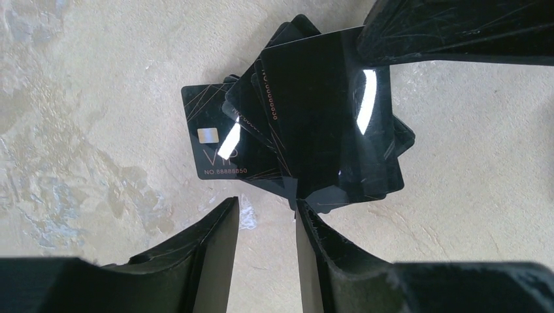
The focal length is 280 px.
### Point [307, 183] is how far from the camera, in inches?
Approx. 5.8 in

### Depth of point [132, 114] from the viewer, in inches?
Approx. 6.9 in

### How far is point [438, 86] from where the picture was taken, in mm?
Approx. 160 mm

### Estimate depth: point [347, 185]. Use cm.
Approx. 14.4 cm

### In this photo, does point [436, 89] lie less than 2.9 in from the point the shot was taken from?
Nope

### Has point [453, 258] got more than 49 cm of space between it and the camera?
Nope

